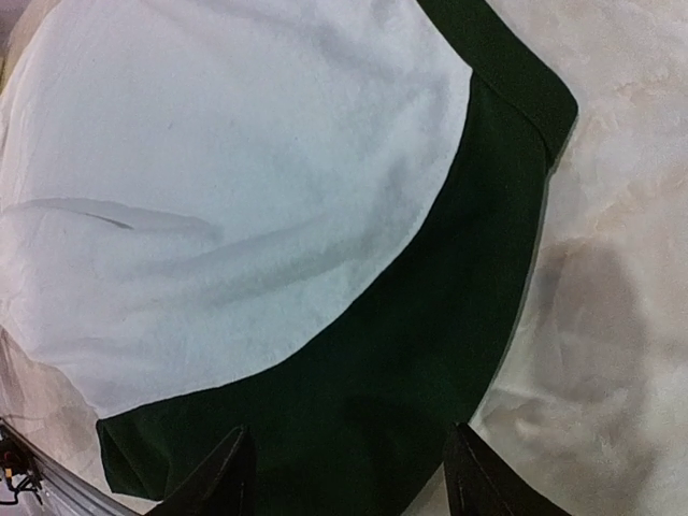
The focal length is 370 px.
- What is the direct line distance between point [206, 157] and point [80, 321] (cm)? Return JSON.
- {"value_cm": 18.6}
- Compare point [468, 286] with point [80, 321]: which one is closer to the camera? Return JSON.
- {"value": "point [468, 286]"}
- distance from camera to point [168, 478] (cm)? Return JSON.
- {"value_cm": 17.7}
